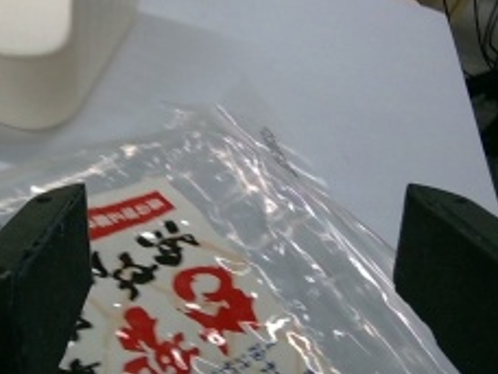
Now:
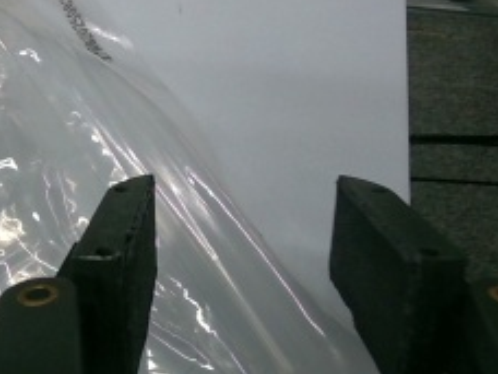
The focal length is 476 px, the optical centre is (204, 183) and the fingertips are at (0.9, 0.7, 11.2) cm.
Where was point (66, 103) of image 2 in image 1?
[320, 228]
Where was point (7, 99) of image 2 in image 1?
[281, 222]
